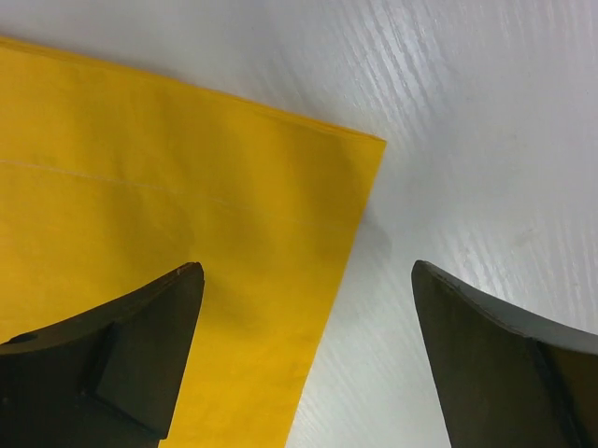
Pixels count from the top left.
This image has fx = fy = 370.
Q1. At what distance from the camera does the spot at pixel column 377, row 289 appear, in cm?
A1. 17.7cm.

Q2. The spot at pixel column 89, row 108 — depth, in cm?
A2. 13.0cm.

Q3. What's the depth to the spot at pixel column 289, row 341, in cm?
A3. 18.5cm.

